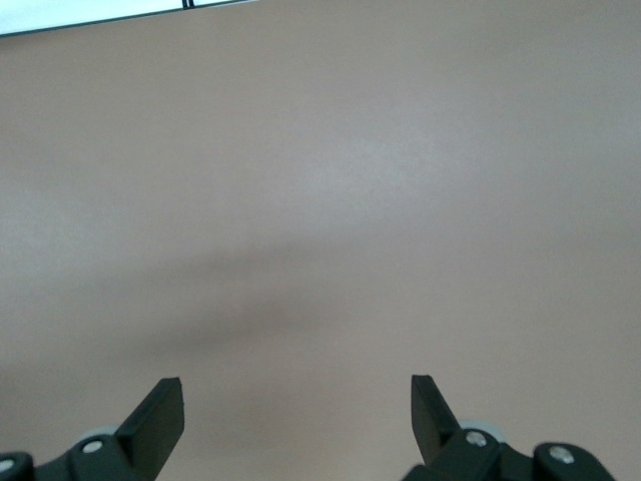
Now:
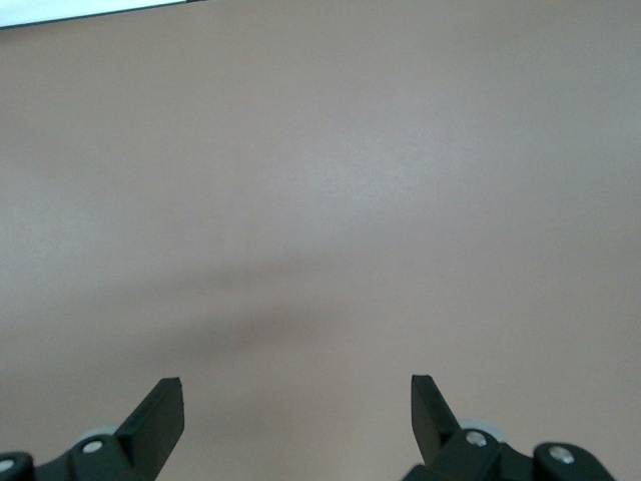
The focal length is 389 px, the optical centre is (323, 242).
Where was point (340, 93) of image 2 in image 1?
[340, 101]
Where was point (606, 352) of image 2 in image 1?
[609, 359]
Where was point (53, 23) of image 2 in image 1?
[47, 32]
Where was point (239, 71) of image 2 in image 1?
[238, 80]
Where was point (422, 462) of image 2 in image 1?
on the gripper
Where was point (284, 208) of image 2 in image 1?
[285, 219]
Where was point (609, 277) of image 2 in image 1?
[612, 284]
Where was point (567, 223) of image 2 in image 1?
[570, 231]
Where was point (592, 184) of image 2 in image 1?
[596, 192]
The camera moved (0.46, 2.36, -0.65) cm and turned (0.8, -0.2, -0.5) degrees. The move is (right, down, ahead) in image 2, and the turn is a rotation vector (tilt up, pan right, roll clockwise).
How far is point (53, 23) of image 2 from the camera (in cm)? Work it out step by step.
Same point in image 1: (47, 32)
Lens distortion: small
Corrected for the turn = (47, 32) rotated by (-0.8, 0.2, 0.5) degrees = (53, 37)
Shift in y = 37 - 23 = 14 px
Pixels from centre = 37 - 242 = -205 px
Depth = (focal length · move down - pixels from centre · move ahead) / shift = (389 · 2.36 - (-205) · (-0.65)) / 14 = (918.04 - 133.25) / 14 = 784.79 / 14 = 56.1 cm
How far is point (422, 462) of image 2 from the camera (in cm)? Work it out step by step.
Same point in image 1: it moves with the camera, so can't triangulate
Depth by eye ≈ 62.1 cm
